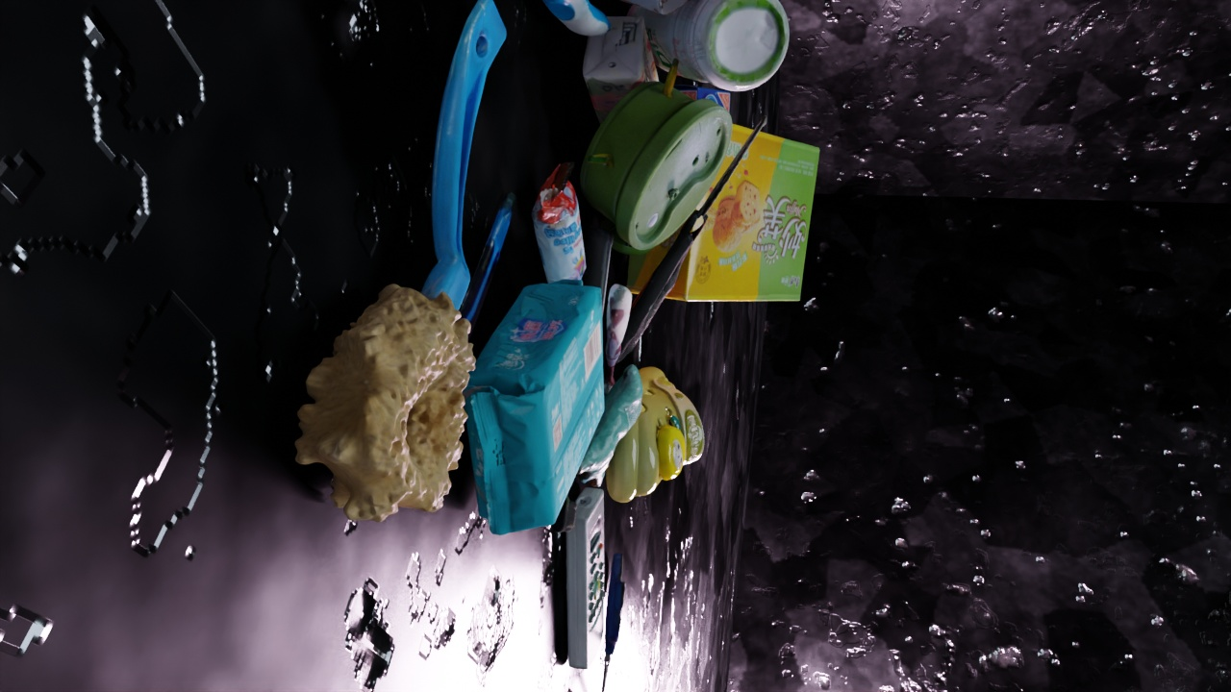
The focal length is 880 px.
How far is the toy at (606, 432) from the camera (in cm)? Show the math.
Edges: (637, 367), (595, 484)
Physical span parallel to the image plane ≈ 9.7 cm
Span in pixels = sqrt((637 - 595)^2 + (484 - 367)^2) = 124 px
Depth = focal length * physical span / span in pixels = 880 * 9.7 / 124 = 68.8 cm
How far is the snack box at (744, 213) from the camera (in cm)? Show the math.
Edges: (629, 261), (805, 259)
Physical span parallel to the image plane ≈ 16.6 cm
Span in pixels = sqrt((805 - 629)^2 + (261 - 259)^2) = 176 px
Depth = focal length * physical span / span in pixels = 880 * 16.6 / 176 = 83.0 cm
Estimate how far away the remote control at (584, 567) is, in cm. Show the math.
Edges: (587, 487), (586, 668)
Physical span parallel to the image plane ≈ 14.2 cm
Span in pixels = sqrt((587 - 586)^2 + (668 - 487)^2) = 181 px
Depth = focal length * physical span / span in pixels = 880 * 14.2 / 181 = 69.0 cm
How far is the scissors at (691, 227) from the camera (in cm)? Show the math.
Edges: (763, 119), (614, 361)
Physical span parallel to the image plane ≈ 22.2 cm
Span in pixels = sqrt((763 - 614)^2 + (361 - 119)^2) = 284 px
Depth = focal length * physical span / span in pixels = 880 * 22.2 / 284 = 68.8 cm
